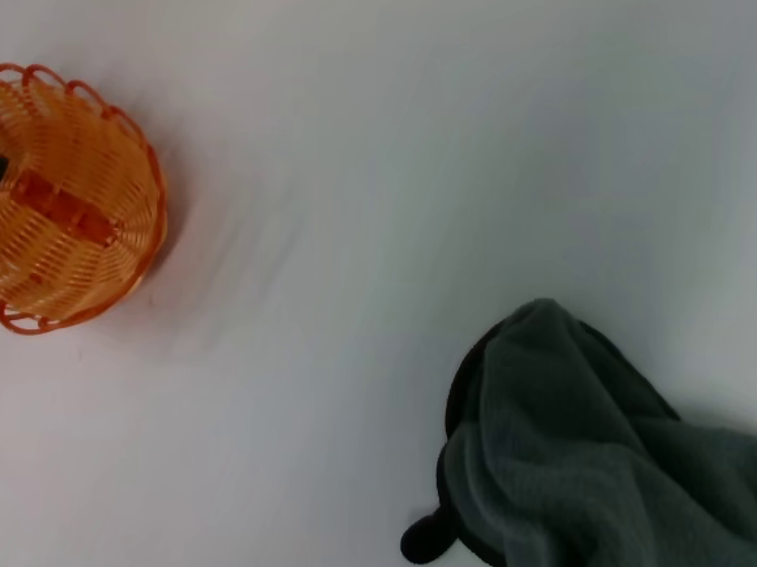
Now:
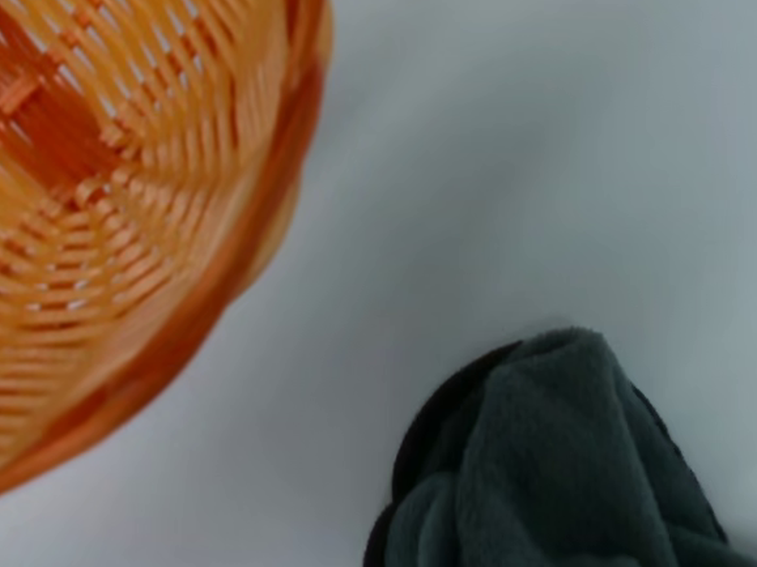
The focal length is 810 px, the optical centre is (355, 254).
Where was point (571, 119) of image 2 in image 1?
[495, 139]
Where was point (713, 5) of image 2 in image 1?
[578, 23]
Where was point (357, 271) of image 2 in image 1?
[374, 291]
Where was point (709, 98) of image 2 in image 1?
[593, 93]
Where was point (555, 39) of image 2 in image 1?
[467, 86]
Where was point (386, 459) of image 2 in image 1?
[430, 416]
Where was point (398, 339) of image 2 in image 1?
[415, 330]
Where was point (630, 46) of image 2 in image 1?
[523, 73]
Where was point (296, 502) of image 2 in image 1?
[376, 461]
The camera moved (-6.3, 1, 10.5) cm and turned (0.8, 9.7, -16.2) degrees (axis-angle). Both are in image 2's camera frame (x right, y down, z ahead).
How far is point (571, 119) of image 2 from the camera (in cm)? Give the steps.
Same point in image 1: (495, 139)
Lens distortion: small
Without the rotation = (495, 139) rotated by (-0.8, -9.7, 16.2) degrees = (382, 176)
Shift in x = 382 − 571 = -189 px
Pixels from centre = 382 − 355 = 27 px
Depth = (focal length × move right − pixels from centre × move ahead) / shift = (810 × (-6.3) − 27 × 10.5) / (-189) = (-5103 − 283.5) / (-189) = -5386.5 / (-189) = 28.5 cm
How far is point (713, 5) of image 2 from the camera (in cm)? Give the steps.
Same point in image 1: (578, 23)
Lens distortion: small
Without the rotation = (578, 23) rotated by (-0.8, -9.7, 16.2) degrees = (488, 93)
Shift in x = 488 − 713 = -225 px
Pixels from centre = 488 − 355 = 133 px
Depth = (focal length × move right − pixels from centre × move ahead) / shift = (810 × (-6.3) − 133 × 10.5) / (-225) = (-5103 − 1396.5) / (-225) = -6499.5 / (-225) = 28.9 cm
